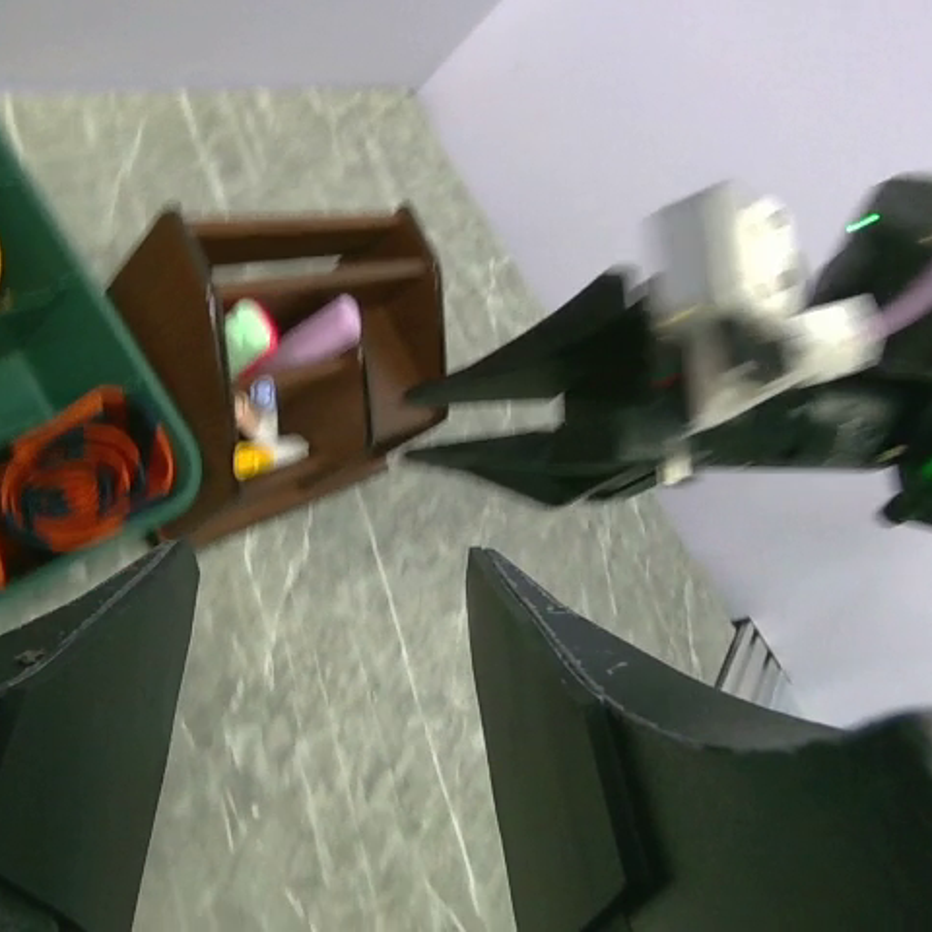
Question: How far am I from the pink highlighter @ (x=331, y=331), measured at the fingertips?
Answer: 27.6 cm

Question: Is the brown wooden organiser @ (x=175, y=286) within a radius of 20 cm around the gripper fingertips?
Answer: no

